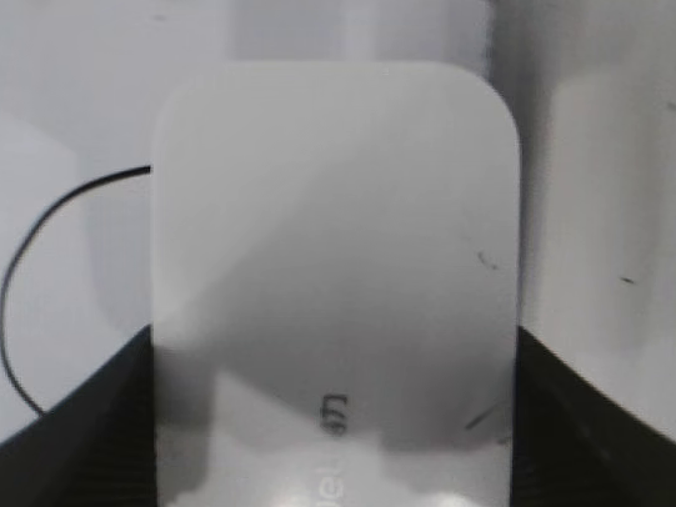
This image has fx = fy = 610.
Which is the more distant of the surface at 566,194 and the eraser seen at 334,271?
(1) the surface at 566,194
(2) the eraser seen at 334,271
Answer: 1
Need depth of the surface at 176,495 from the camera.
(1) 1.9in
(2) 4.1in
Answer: 2
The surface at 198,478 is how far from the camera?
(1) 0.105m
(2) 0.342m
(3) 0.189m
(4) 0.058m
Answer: 1
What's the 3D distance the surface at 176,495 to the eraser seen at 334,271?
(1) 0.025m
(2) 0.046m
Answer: 2
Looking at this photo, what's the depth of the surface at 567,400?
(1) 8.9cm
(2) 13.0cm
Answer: 1
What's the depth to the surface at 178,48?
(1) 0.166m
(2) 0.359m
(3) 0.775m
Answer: 1
